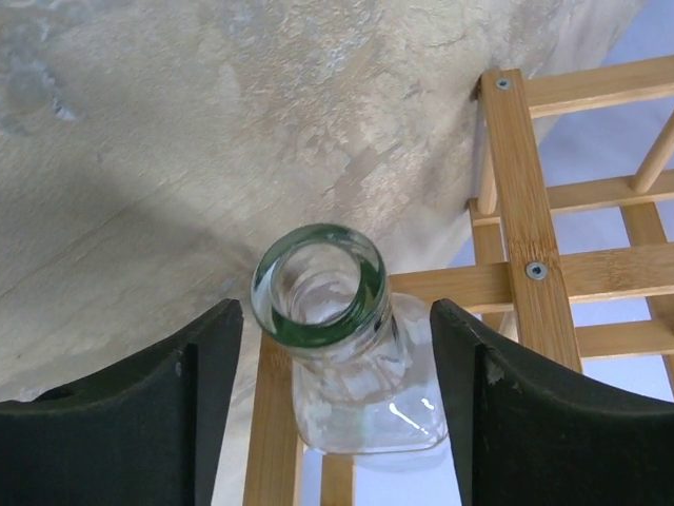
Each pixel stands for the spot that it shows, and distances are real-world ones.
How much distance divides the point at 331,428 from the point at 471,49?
0.180 meters

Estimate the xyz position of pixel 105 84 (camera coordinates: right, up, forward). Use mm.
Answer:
(-54, 39, 107)

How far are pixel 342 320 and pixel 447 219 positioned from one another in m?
0.247

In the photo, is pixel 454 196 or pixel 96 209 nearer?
pixel 96 209

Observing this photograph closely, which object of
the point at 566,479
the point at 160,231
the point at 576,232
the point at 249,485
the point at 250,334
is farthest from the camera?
the point at 576,232

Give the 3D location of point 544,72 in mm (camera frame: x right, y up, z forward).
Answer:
(136, 118, 297)

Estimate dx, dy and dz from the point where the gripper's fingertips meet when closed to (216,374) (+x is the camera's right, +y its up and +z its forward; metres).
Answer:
(-0.031, -0.014, -0.031)

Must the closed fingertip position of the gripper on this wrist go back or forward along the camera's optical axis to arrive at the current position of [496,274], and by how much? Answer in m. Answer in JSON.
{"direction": "forward", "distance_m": 0.044}

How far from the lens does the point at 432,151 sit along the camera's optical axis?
0.811 feet

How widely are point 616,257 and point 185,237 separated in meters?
0.167

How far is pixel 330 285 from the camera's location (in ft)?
0.337

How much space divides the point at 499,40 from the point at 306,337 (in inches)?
8.10

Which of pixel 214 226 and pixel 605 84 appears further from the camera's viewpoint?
pixel 605 84

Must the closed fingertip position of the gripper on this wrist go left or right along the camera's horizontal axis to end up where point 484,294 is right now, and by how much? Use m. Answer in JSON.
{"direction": "right", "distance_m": 0.062}

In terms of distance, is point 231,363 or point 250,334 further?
point 250,334

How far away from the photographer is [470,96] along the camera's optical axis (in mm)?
243

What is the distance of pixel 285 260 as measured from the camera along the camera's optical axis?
0.101m

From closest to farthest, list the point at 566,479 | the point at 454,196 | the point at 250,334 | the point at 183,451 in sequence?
the point at 566,479, the point at 183,451, the point at 250,334, the point at 454,196

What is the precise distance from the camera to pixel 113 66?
10.6 cm

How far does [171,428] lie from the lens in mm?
87

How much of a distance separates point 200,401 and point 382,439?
0.214 ft

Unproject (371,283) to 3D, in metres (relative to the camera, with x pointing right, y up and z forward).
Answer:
(0.007, -0.006, 0.097)

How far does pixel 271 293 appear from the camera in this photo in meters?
0.098

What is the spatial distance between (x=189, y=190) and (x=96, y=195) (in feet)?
0.093

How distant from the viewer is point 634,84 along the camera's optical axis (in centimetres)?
22.0

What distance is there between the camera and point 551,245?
186 mm

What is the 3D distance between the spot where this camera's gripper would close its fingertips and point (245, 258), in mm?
52
